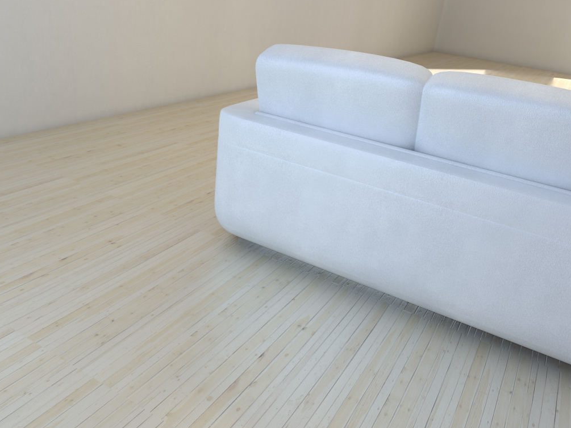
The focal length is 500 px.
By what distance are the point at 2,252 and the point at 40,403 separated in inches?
33.1

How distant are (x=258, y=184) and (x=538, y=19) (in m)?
10.4

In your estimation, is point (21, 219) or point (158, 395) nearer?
point (158, 395)

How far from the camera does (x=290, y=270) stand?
2.04m

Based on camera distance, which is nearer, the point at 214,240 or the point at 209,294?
the point at 209,294

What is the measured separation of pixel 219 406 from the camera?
4.46 ft

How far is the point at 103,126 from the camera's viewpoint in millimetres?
3493

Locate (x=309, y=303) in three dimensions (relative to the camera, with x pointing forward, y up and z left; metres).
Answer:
(1.84, -0.33, -0.09)

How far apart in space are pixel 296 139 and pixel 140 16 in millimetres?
2494

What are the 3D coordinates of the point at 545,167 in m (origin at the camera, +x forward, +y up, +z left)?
(1.54, 0.14, -0.80)

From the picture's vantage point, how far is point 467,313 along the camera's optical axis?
1.71 meters

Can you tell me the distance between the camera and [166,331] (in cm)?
161

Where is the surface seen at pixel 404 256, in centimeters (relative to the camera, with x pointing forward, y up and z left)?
(175, -15, -41)

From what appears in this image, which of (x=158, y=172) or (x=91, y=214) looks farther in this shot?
(x=158, y=172)

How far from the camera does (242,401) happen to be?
139 centimetres

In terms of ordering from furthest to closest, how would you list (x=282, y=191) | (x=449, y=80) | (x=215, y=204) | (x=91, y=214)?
(x=91, y=214), (x=215, y=204), (x=282, y=191), (x=449, y=80)

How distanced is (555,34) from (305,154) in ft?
34.2

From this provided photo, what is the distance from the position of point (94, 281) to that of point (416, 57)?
9.14 meters

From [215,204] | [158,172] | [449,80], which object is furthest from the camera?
[158,172]

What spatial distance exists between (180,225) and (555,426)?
1.61 m

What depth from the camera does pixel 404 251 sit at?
5.70 ft

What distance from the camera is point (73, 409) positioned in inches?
51.1

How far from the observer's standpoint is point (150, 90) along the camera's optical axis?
4.02 metres
